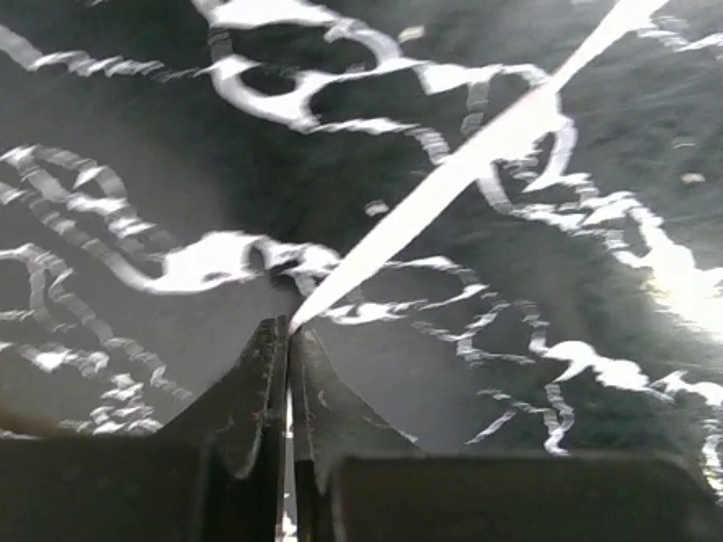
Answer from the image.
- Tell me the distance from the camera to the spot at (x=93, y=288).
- 15.6cm
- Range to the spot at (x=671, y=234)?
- 15.6cm
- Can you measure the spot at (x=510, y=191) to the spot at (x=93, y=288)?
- 10.4cm
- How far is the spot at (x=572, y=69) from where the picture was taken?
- 13.4cm
